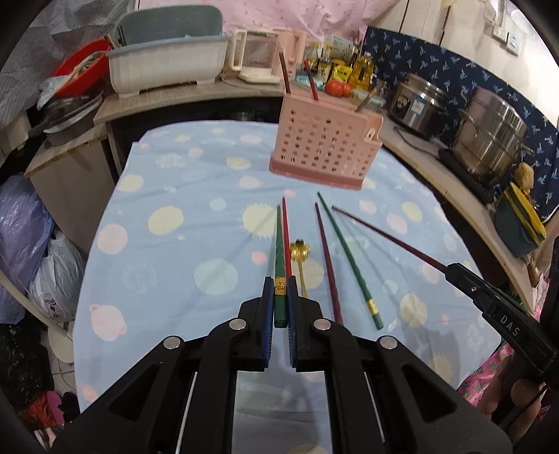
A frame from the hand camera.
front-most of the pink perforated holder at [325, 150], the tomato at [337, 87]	pink perforated holder
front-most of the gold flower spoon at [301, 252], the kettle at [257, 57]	gold flower spoon
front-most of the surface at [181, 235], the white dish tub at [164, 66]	surface at [181, 235]
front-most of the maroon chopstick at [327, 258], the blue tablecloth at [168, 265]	blue tablecloth
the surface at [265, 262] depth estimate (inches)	10
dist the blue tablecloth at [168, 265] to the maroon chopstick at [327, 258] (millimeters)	197
